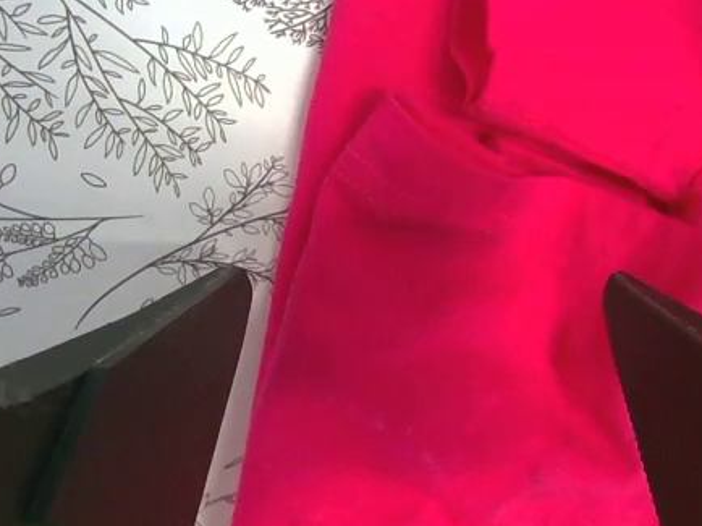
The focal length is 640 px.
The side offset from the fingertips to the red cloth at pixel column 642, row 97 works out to 7cm to the right.
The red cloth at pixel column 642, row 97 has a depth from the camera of 20cm.
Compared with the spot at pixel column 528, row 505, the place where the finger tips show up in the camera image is higher.
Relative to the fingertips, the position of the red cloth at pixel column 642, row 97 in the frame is higher.
